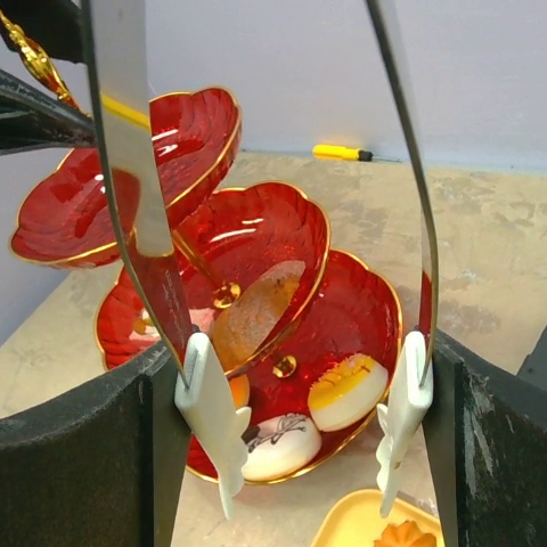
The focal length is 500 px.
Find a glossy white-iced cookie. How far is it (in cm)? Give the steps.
Location: (280, 439)
Edges: (270, 420), (288, 474)
Size in pixels = sqrt((288 - 270)**2 + (474 - 420)**2) = 57 px
Physical size ~ 4.0 cm
Depth = focal length * physical size / size in pixels = 500 * 4.0 / 57 = 35.1 cm
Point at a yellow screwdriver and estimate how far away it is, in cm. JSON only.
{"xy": [325, 150], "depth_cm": 67.9}
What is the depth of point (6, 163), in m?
0.679
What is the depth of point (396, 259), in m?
0.503
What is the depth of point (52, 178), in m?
0.323
